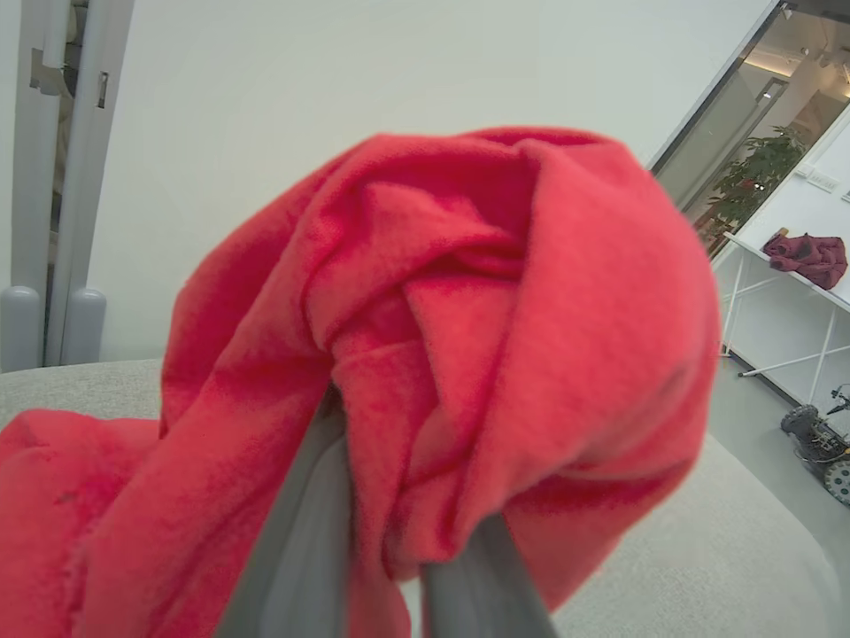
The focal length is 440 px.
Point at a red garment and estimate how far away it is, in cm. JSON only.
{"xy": [812, 255], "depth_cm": 264.1}
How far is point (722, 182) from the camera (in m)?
3.719
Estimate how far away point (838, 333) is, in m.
2.567
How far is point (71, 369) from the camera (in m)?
0.325
